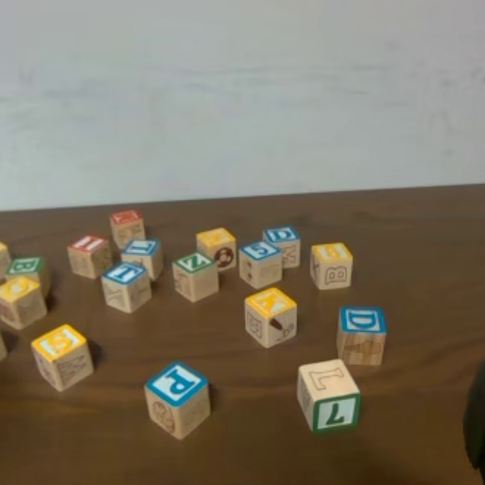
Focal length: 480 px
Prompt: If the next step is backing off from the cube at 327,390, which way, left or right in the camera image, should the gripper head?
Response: left

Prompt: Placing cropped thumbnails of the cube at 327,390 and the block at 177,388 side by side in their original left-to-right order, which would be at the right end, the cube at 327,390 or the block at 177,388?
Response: the cube

